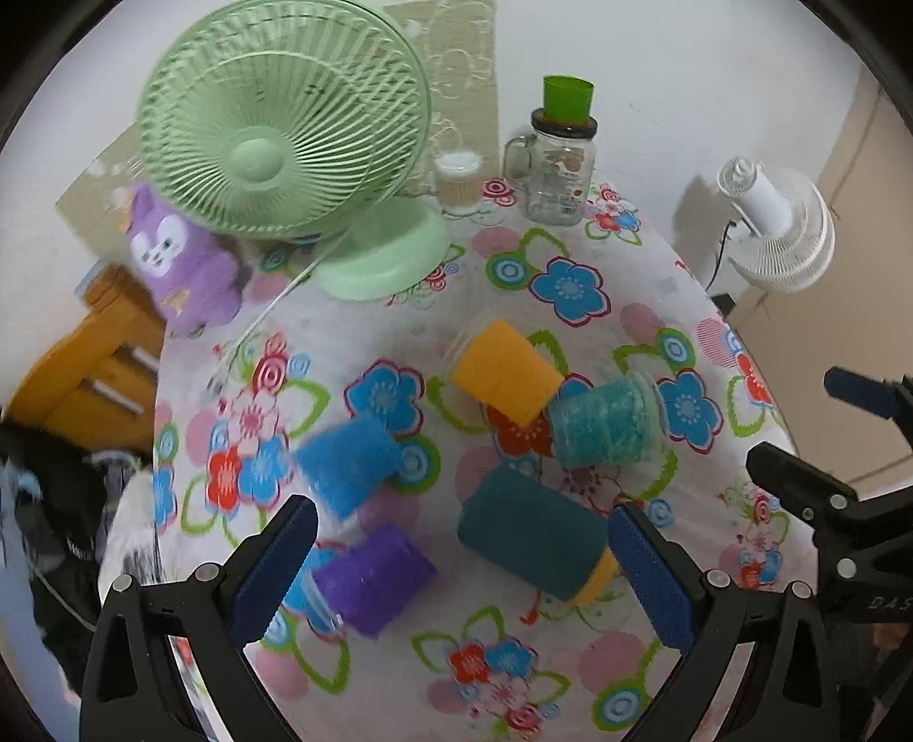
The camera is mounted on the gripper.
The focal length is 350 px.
* **distance from camera to the green desk fan:** 14 cm.
* **the orange cup at [505, 371] depth (from camera):** 26 cm.
* **breadth of the orange cup at [505, 371]:** 8 cm.
* **depth reading for the floral tablecloth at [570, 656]:** 22 cm.
* **nearest pick (the cotton swab jar, the purple cup at [376, 577]):** The purple cup.
